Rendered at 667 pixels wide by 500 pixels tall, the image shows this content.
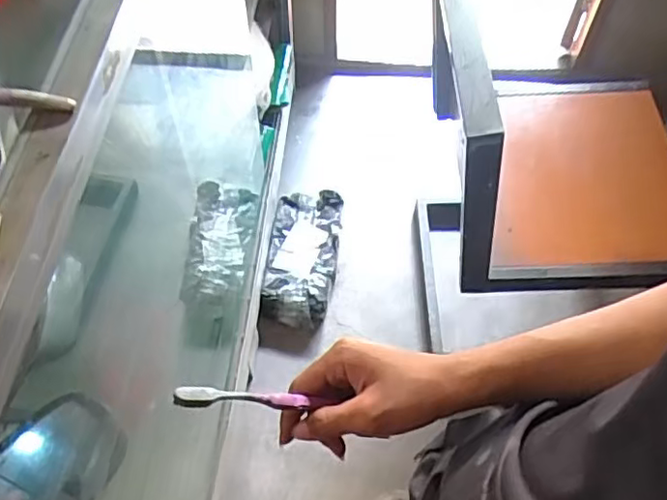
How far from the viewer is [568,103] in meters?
1.22

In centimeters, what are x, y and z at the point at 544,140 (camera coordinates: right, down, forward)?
(39.3, -20.3, 120.5)

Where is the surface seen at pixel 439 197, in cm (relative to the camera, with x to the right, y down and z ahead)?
(27.7, -13.7, 168.0)

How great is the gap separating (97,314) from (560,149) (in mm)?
990

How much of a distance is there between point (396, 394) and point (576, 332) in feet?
0.44

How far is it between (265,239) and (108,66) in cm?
100.4

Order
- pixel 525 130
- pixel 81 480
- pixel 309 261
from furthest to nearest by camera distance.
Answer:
pixel 309 261 > pixel 525 130 > pixel 81 480

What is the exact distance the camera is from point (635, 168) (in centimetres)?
124.4

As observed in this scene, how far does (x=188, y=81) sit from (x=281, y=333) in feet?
2.49

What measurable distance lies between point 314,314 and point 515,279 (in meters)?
0.54

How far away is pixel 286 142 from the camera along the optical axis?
1.77 metres

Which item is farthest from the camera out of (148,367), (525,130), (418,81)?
(418,81)

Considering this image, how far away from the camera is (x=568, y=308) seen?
147.8cm

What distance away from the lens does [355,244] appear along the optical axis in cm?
165.7

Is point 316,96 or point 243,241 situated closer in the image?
point 243,241

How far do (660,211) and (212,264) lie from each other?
3.201 ft

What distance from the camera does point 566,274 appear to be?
1143 millimetres

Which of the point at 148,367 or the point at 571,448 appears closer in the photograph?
the point at 571,448

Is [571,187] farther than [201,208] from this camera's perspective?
No

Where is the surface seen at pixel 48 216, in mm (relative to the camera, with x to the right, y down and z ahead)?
(-207, -25, 450)

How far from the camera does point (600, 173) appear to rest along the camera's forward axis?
123.6 cm

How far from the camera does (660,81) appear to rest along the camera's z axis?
1241mm

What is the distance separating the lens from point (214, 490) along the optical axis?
1.30 meters
